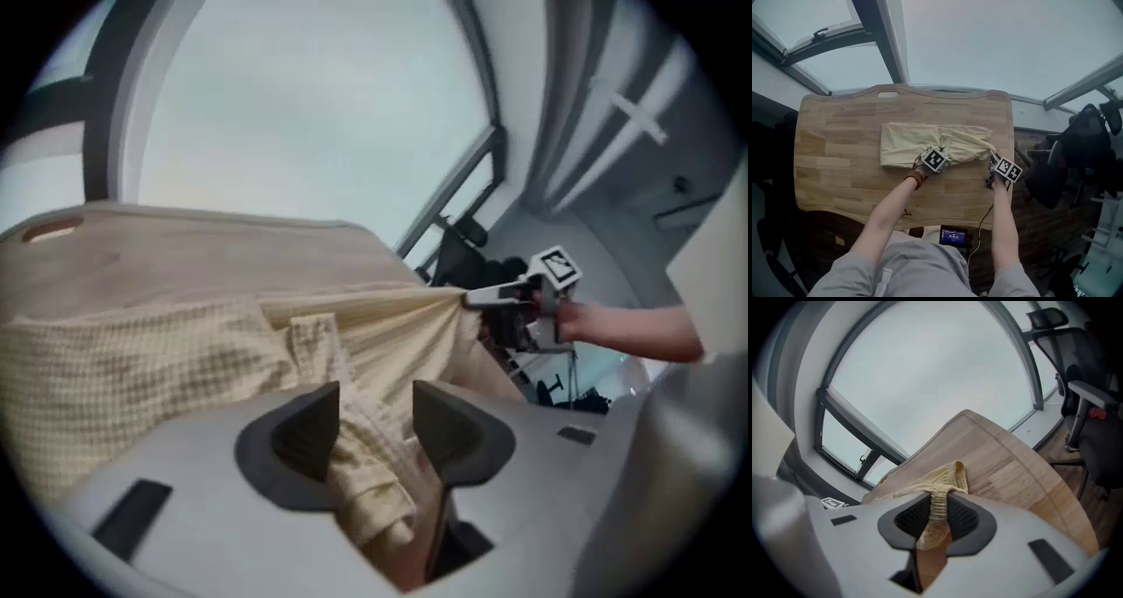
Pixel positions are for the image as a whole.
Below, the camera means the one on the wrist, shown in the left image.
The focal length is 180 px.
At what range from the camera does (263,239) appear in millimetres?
229

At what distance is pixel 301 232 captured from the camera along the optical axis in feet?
0.995

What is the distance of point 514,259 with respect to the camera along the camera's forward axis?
3.943 ft

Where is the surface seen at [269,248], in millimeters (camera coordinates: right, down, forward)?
(-151, -71, 224)

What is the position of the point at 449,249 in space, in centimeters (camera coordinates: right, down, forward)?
(49.7, -32.5, 110.0)

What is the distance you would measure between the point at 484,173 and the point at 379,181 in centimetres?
129.6

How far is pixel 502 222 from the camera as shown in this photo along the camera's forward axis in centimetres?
184.6

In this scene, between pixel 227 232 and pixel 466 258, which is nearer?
pixel 227 232

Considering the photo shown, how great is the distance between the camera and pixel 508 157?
1.109 metres

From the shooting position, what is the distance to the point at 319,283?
9.07 inches

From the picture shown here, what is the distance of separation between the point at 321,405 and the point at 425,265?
2.157 m

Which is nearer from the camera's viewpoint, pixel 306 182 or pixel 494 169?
pixel 306 182

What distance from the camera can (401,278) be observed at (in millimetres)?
406

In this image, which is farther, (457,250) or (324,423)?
(457,250)

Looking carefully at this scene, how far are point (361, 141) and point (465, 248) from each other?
0.963 meters

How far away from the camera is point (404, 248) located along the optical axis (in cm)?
149.3

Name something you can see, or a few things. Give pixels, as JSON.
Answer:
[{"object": "pants", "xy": [140, 349]}]

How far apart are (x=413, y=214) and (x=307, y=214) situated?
88.3cm
